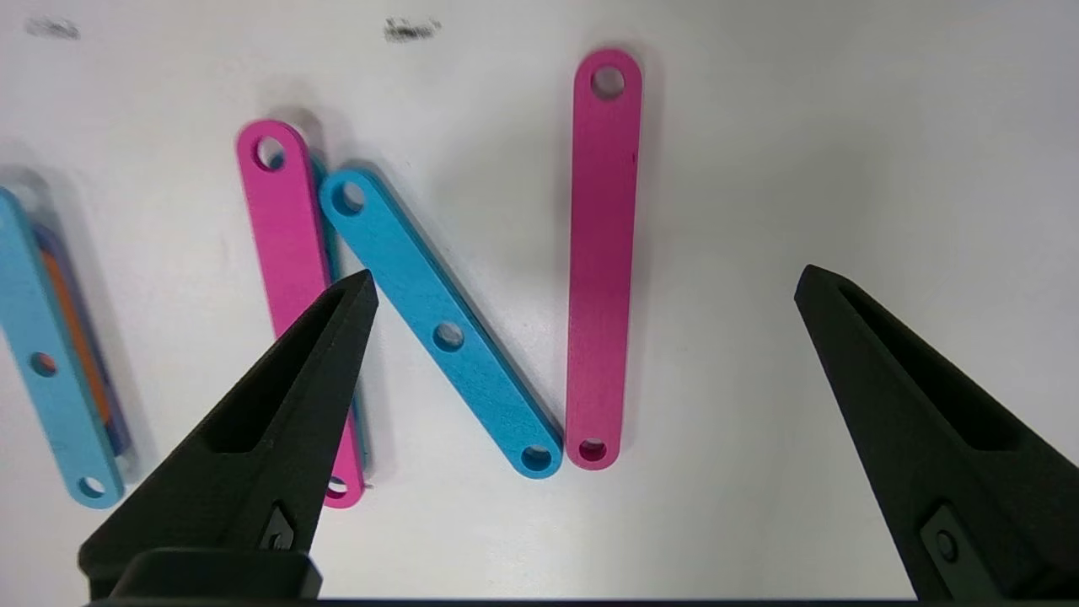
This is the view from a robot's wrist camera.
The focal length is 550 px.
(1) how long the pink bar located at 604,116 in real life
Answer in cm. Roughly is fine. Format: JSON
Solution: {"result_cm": 13}
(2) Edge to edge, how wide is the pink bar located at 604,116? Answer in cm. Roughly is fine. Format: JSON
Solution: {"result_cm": 2}
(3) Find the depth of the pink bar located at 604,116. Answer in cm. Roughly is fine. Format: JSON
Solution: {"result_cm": 15}
